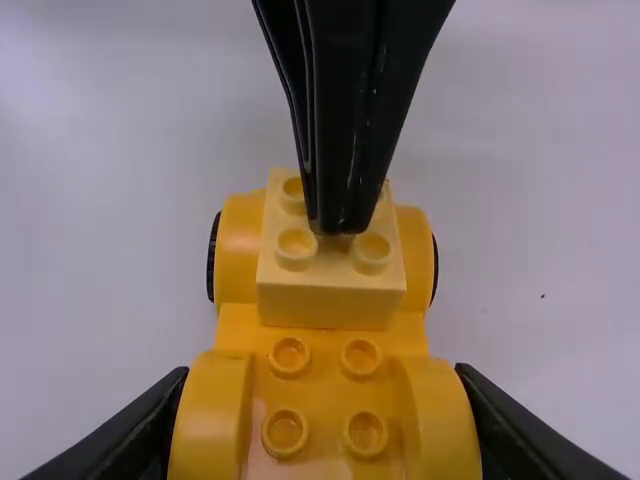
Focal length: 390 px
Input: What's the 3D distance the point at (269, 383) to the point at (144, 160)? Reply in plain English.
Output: The 3D distance between the point at (269, 383) and the point at (144, 160) comes to 110 mm.
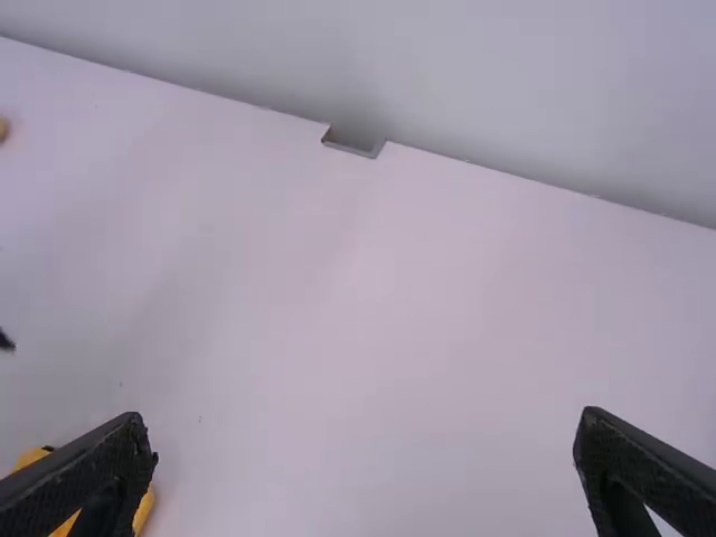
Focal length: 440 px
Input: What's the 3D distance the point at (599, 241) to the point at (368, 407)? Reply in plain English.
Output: The 3D distance between the point at (599, 241) and the point at (368, 407) comes to 249 mm.
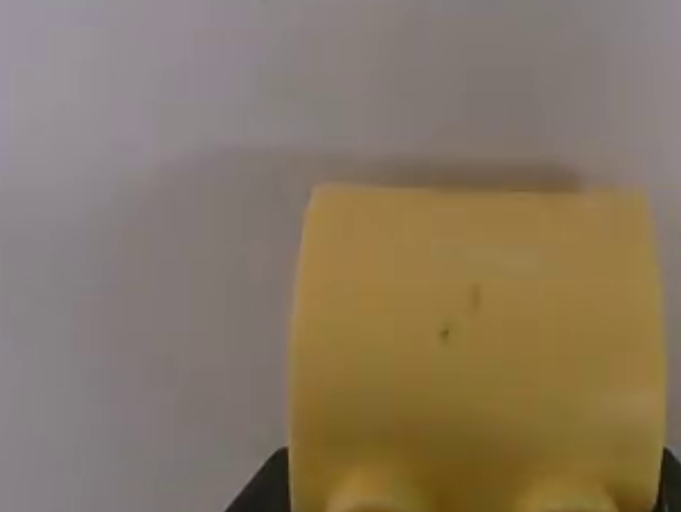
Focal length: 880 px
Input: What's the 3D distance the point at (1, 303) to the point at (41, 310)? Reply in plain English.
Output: The 3D distance between the point at (1, 303) and the point at (41, 310) comes to 5 mm.
